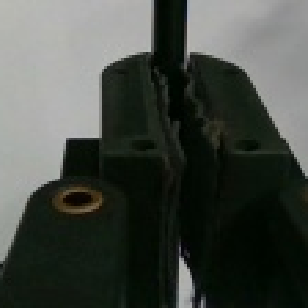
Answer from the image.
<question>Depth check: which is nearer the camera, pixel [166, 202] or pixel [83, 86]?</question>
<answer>pixel [166, 202]</answer>
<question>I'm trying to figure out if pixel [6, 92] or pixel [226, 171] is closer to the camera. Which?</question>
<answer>pixel [226, 171]</answer>
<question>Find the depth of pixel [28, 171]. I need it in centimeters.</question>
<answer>21.8</answer>
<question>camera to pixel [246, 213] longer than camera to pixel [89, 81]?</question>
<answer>no</answer>
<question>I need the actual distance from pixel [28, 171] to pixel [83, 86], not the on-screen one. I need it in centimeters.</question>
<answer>5.7</answer>
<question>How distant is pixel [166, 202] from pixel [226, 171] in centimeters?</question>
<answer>0.9</answer>
